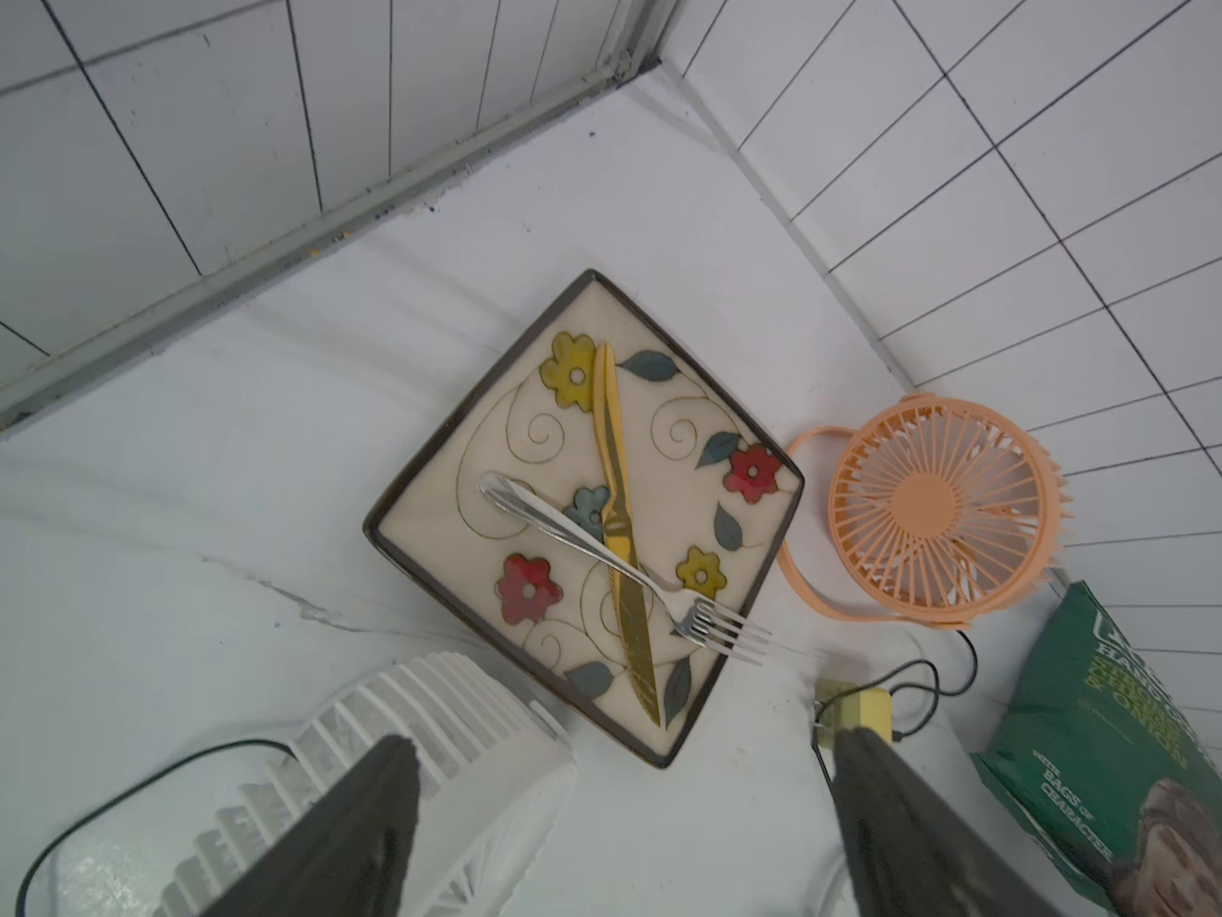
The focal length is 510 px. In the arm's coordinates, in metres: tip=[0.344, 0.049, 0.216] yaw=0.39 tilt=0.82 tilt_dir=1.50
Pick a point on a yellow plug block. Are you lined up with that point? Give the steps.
Yellow plug block: pixel (858, 711)
Where the gripper would land if it went straight down: (468, 670)
Gap right in the picture ≈ 0.275 m
Gap up in the picture ≈ -0.047 m
Picture right, in the arm's axes = (cos(yaw), sin(yaw)) = (cos(0.39), sin(0.39)) = (0.925, 0.380)
Picture up, in the arm's axes = (-sin(yaw), cos(yaw)) = (-0.380, 0.925)
Move = gap right × picture right + gap up × picture up = 0.275 × (0.925, 0.380) + (-0.047) × (-0.380, 0.925) = (0.272, 0.061) m
Goal = tip + move = (0.344, 0.049) + (0.272, 0.061) = (0.616, 0.110) m
Length of the move = √(0.272² + 0.061²) = 0.279 m
Lined up (within 0.02 m)? 0.279 ≥ 0.02, so no
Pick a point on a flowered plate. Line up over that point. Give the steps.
Flowered plate: pixel (716, 482)
Where the gripper would land if it went straight down: (468, 670)
Gap right in the picture ≈ 0.174 m
Gap up in the picture ≈ 0.095 m
Picture right, in the arm's axes = (cos(yaw), sin(yaw)) = (cos(0.39), sin(0.39)) = (0.925, 0.380)
Picture up, in the arm's axes = (-sin(yaw), cos(yaw)) = (-0.380, 0.925)
Move = gap right × picture right + gap up × picture up = 0.174 × (0.925, 0.380) + 0.095 × (-0.380, 0.925) = (0.125, 0.154) m
Goal = tip + move = (0.344, 0.049) + (0.125, 0.154) = (0.469, 0.203) m
Length of the move = √(0.125² + 0.154²) = 0.198 m
Lined up before moving (within 0.02 m)? 0.198 ≥ 0.02, so no
